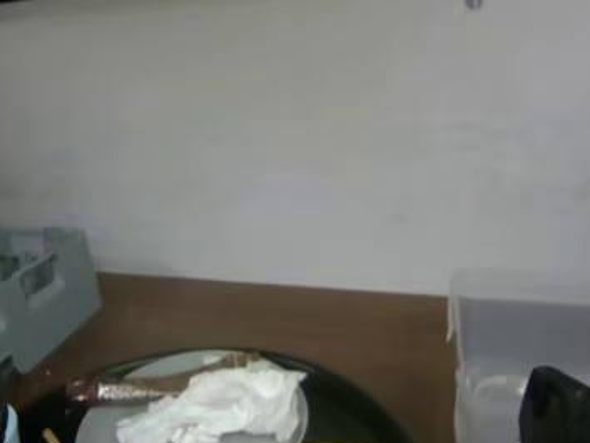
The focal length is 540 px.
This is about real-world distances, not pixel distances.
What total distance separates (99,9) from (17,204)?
33.2 centimetres

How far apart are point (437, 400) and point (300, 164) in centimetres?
30.4

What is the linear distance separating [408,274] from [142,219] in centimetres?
36.2

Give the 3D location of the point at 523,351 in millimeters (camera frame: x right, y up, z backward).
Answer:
(203, -116, -502)

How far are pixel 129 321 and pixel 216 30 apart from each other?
36.2 centimetres

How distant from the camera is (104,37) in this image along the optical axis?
0.663m

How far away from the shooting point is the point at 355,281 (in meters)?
0.691

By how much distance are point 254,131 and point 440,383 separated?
346 mm

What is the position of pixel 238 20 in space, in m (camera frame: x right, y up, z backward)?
(-0.066, 0.232, -0.612)

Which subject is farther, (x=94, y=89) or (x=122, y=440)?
(x=94, y=89)

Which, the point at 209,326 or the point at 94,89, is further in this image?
the point at 94,89

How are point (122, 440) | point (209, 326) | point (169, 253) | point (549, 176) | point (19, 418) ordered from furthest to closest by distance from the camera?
point (169, 253), point (209, 326), point (549, 176), point (19, 418), point (122, 440)

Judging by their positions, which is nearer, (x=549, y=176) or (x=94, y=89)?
(x=549, y=176)

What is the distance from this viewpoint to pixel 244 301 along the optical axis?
0.682 meters

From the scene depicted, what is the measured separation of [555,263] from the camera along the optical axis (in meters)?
0.619

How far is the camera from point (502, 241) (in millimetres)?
626

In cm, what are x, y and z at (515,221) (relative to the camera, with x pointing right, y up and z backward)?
(24.1, 0.1, -61.3)

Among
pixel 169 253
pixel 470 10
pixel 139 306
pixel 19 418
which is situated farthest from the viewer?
pixel 169 253

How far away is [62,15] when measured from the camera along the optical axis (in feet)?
2.193

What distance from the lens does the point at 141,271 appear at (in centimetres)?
77.7

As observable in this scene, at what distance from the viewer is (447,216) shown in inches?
24.88

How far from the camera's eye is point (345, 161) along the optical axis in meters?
0.639

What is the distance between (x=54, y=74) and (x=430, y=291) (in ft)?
1.846
